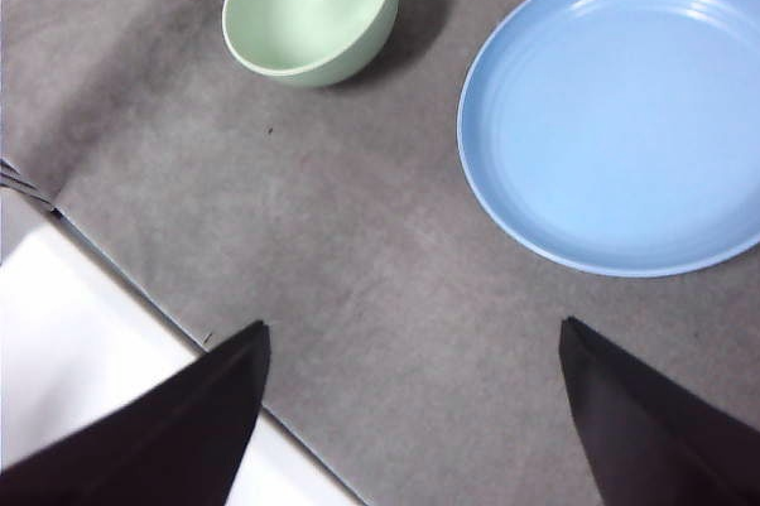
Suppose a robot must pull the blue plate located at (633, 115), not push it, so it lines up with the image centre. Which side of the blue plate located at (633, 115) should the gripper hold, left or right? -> left
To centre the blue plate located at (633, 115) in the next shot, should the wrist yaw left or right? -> right
